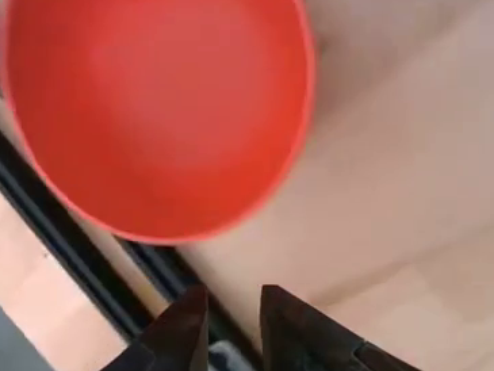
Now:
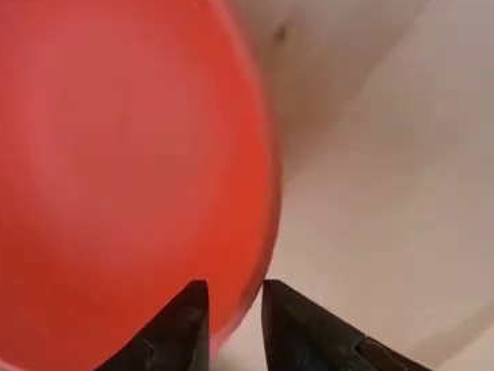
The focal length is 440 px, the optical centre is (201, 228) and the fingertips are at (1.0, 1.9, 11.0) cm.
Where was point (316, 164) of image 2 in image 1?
[322, 137]
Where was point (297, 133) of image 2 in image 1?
[318, 110]
